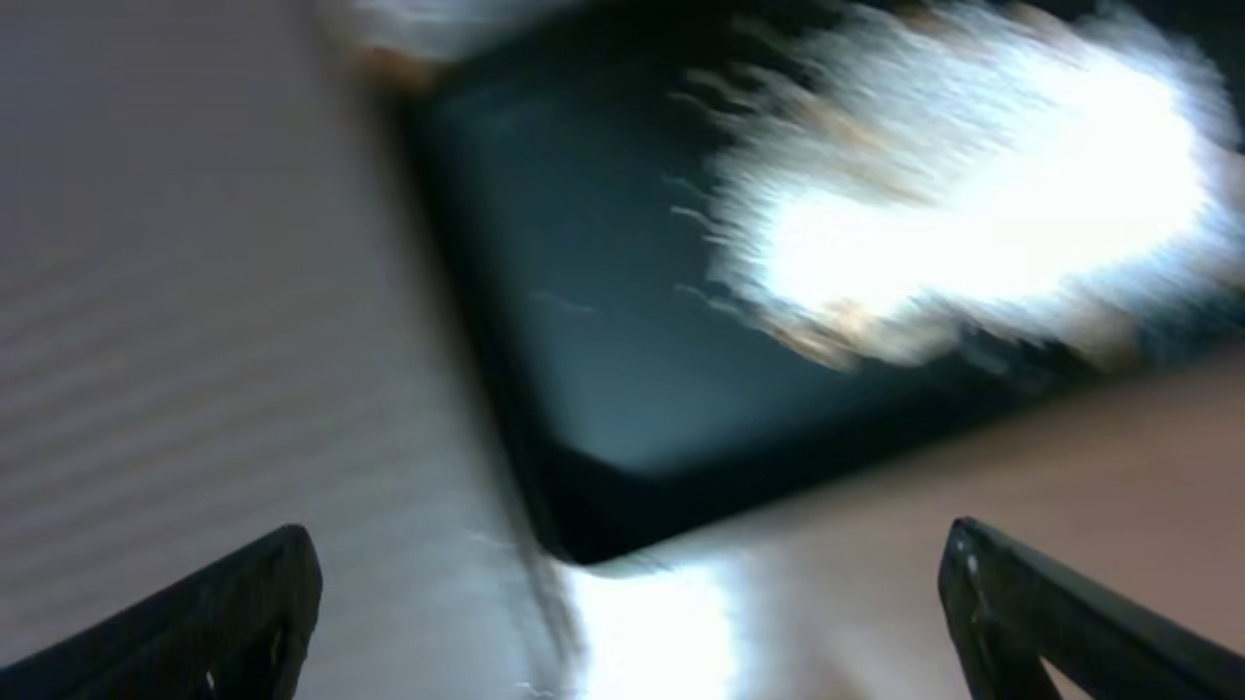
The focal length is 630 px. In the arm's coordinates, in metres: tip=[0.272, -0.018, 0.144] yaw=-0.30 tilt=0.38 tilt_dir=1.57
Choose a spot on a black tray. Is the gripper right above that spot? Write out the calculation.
Black tray: at (672, 419)
Spot straight below the gripper: (664, 410)
Offset right in the picture ≈ 0.002 m
Offset up in the picture ≈ -0.004 m
Picture right, in the arm's axes = (cos(yaw), sin(yaw)) = (cos(-0.30), sin(-0.30)) = (0.955, -0.296)
Picture up, in the arm's axes = (-sin(yaw), cos(yaw)) = (0.296, 0.955)
Move = offset right × picture right + offset up × picture up = 0.002 × (0.955, -0.296) + (-0.004) × (0.296, 0.955) = (0.001, -0.004) m
Target = tip + move = (0.272, -0.018) + (0.001, -0.004) = (0.273, -0.022) m
Length of the move = √(0.001² + (-0.004)²) = 0.004 m
Lined up (within 0.02 m)? 0.004 < 0.02, so yes
